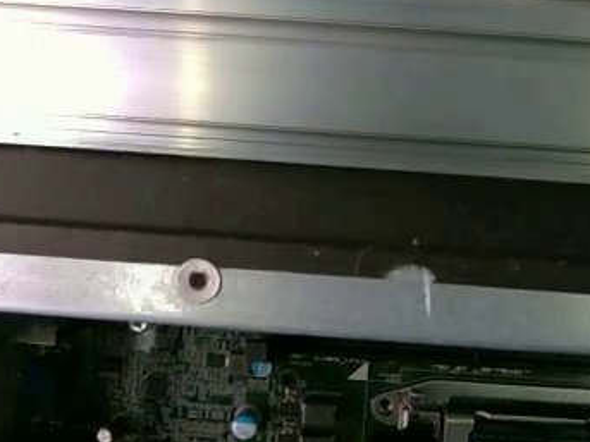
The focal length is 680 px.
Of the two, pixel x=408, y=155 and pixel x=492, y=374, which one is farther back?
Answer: pixel x=408, y=155
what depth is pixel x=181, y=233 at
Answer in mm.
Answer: about 75 millimetres
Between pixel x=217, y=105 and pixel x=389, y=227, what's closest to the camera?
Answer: pixel x=389, y=227
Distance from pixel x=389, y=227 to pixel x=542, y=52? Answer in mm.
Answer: about 197 millimetres
